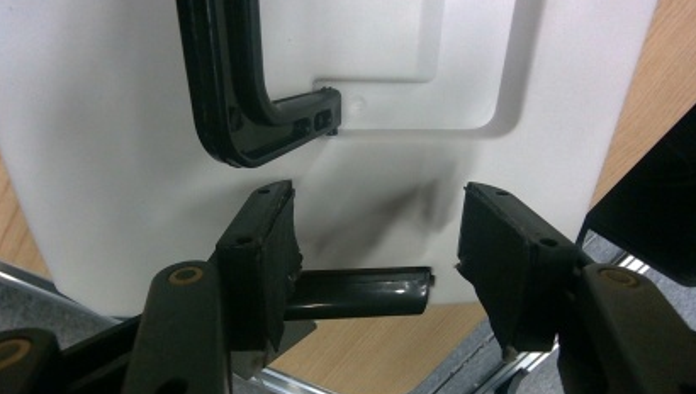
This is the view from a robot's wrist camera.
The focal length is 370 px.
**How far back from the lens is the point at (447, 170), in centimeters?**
about 11.1 centimeters

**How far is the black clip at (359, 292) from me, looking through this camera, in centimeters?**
about 12.2 centimeters

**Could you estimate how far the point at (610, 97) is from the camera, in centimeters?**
about 10.8 centimeters

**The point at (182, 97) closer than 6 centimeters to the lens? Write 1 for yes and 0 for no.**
0

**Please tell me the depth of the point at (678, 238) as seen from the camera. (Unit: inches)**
about 12.3 inches

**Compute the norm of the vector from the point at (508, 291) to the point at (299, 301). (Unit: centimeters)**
about 6.4 centimeters

